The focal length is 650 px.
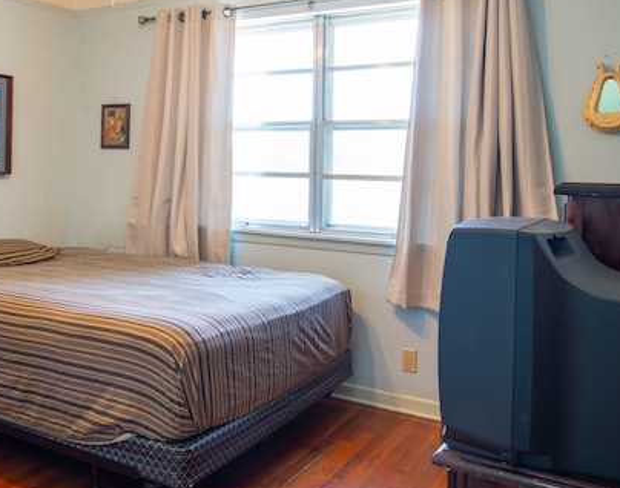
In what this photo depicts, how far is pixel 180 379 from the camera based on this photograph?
211 cm

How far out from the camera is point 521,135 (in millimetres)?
3013

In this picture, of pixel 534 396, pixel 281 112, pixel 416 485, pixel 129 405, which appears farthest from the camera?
pixel 281 112

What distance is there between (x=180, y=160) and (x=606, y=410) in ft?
10.0

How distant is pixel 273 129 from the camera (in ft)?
12.6

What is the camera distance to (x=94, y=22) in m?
4.39

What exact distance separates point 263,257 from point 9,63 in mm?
2056

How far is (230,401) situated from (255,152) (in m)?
1.95

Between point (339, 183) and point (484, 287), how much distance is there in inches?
97.3

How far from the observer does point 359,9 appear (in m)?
3.48

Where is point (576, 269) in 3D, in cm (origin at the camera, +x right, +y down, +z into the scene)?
(53, 5, 132)

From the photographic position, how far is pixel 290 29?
12.4 ft

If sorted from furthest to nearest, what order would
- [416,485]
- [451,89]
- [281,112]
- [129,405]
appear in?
1. [281,112]
2. [451,89]
3. [416,485]
4. [129,405]

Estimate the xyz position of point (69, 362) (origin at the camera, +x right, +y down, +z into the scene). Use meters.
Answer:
(-0.88, 0.44, 2.32)

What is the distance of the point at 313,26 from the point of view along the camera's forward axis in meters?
3.66

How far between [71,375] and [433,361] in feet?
6.03

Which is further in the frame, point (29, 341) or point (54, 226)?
point (54, 226)

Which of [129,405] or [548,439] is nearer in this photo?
[548,439]

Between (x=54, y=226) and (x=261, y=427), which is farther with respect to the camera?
(x=54, y=226)

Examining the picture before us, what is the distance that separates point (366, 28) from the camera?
357cm

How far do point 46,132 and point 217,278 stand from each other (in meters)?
1.96

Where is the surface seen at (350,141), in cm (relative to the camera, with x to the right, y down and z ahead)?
(22, -57, 364)

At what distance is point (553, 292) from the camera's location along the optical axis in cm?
124
